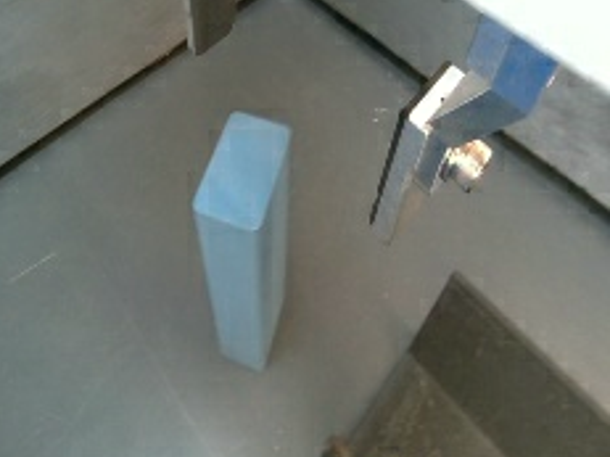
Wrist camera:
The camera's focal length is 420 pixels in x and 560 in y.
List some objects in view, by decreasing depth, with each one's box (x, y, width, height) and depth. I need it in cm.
1. blue rectangular block: [193, 114, 97, 256], 14.9 cm
2. blue rectangular block: [467, 16, 90, 100], 8.5 cm

